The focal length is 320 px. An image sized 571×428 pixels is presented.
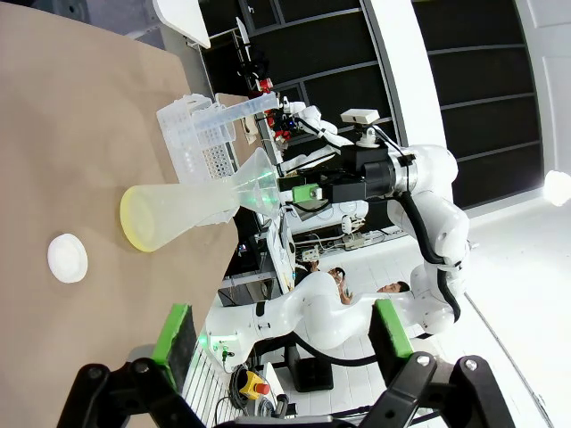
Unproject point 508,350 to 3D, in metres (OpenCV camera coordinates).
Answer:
(2.187, 1.276, 2.409)

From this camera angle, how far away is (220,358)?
0.865 m

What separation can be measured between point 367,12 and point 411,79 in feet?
3.937

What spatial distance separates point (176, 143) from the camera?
2.078ft

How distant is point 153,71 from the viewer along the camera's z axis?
0.642 meters

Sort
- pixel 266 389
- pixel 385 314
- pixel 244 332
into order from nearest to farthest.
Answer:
1. pixel 385 314
2. pixel 244 332
3. pixel 266 389

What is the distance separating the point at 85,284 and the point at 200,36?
117.1cm

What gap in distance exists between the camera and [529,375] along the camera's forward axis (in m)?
2.045

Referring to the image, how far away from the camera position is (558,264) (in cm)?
307.5

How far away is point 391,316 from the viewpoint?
13.0cm

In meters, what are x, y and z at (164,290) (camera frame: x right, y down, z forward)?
(-0.197, 0.116, 0.499)

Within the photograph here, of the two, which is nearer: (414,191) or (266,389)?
(414,191)

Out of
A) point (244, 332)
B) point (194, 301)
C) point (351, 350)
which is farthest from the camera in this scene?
point (351, 350)

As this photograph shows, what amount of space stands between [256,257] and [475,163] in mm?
3947

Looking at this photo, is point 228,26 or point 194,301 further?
point 228,26

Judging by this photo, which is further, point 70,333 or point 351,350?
point 351,350

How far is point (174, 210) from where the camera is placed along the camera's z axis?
1.404ft

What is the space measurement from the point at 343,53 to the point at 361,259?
3150mm

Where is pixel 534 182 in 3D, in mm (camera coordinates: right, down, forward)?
(4586, -685, 4608)

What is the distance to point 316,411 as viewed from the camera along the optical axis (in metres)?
2.621

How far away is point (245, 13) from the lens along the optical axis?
13.389 feet

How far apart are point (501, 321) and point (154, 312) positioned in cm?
356.8

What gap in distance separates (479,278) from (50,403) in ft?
14.245
